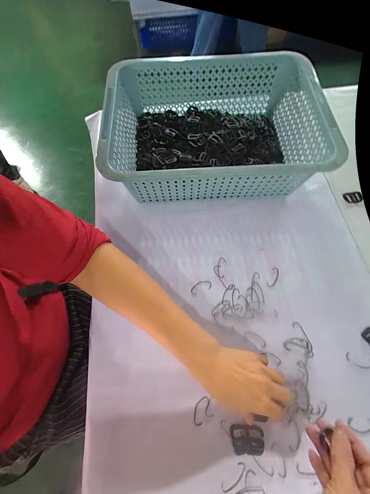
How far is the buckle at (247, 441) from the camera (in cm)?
28.4
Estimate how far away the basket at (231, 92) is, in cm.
40.0
